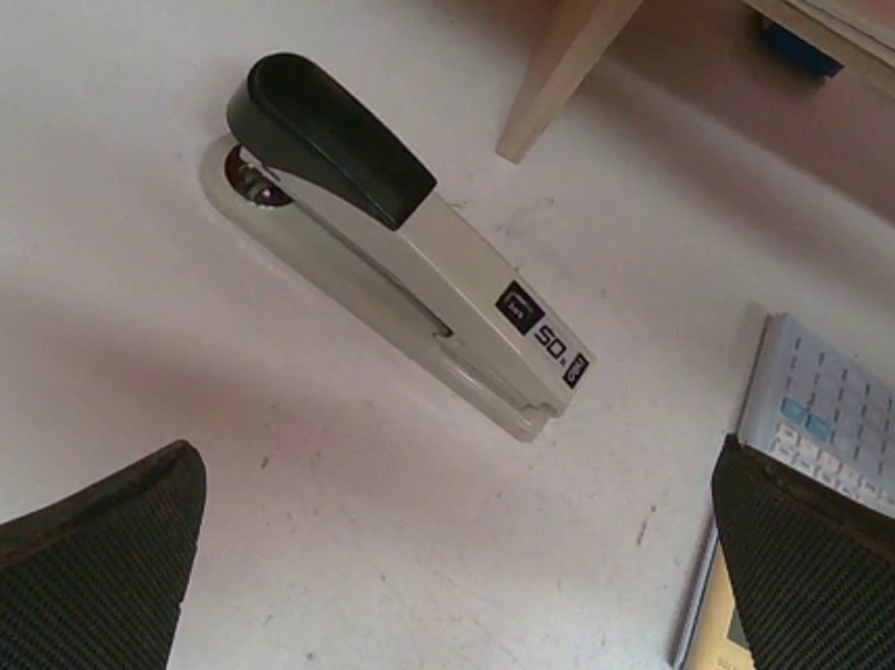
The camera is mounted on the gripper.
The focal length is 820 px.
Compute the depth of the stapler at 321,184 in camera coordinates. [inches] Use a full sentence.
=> In camera coordinates, the stapler at 321,184 has a depth of 9.8 inches.
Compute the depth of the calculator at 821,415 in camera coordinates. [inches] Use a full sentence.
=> In camera coordinates, the calculator at 821,415 has a depth of 13.2 inches.
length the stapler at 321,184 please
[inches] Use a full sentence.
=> From one end to the other, the stapler at 321,184 is roughly 5.6 inches.
